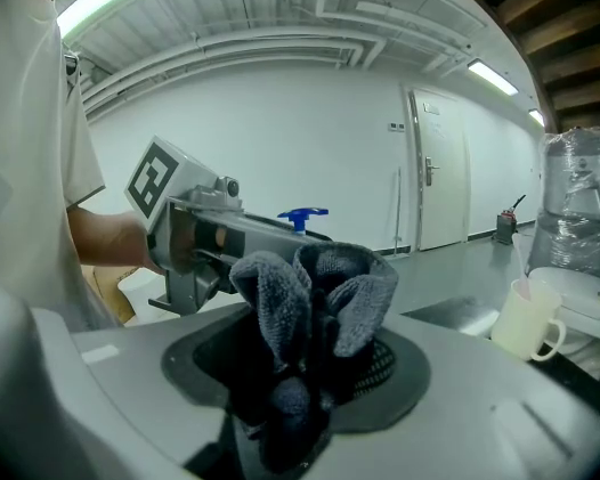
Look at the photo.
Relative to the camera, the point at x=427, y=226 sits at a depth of 1.87 m.
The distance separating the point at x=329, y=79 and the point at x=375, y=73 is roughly 0.61 m.
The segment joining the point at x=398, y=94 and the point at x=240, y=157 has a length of 2.01 m.
